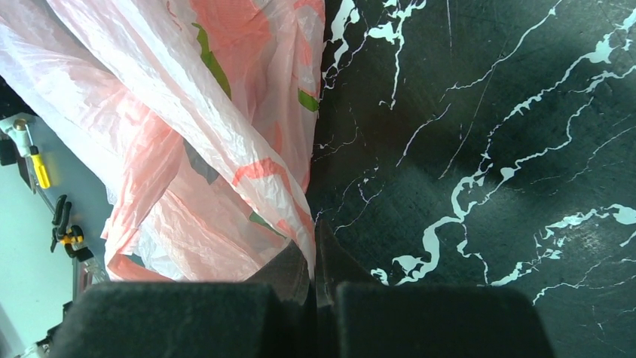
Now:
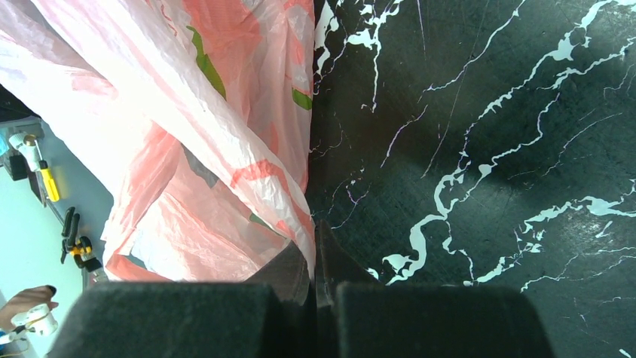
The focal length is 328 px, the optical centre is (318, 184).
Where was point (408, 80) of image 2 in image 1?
[431, 77]
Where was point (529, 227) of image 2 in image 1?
[550, 233]
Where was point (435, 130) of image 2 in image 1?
[456, 130]
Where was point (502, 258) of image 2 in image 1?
[519, 264]
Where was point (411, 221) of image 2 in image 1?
[425, 222]
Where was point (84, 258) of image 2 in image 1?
[75, 248]
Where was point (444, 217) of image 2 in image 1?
[460, 219]
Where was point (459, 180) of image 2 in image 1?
[479, 183]
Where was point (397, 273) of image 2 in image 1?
[407, 274]
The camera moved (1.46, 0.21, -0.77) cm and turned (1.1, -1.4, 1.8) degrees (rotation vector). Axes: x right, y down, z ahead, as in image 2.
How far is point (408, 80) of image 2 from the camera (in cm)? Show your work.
Same point in image 1: (431, 77)
Lens distortion: small
Without the rotation = (431, 77) rotated by (-1.1, 1.4, -1.8) degrees = (436, 79)
Disparity in x = 436 - 408 = 28 px
Pixels from centre = 436 - 318 = 118 px
Depth = (focal length * move right - pixels from centre * move ahead) / disparity = (328 * 1.46 - 118 * (-0.77)) / 28 = (478.88 - (-90.86)) / 28 = 569.74 / 28 = 20.3 cm
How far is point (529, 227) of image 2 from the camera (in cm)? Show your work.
Same point in image 1: (550, 233)
Lens distortion: small
Without the rotation = (550, 233) rotated by (-1.1, 1.4, -1.8) degrees = (565, 233)
Disparity in x = 565 - 529 = 36 px
Pixels from centre = 565 - 318 = 247 px
Depth = (focal length * move right - pixels from centre * move ahead) / disparity = (328 * 1.46 - 247 * (-0.77)) / 36 = (478.88 - (-190.19)) / 36 = 669.07 / 36 = 18.6 cm
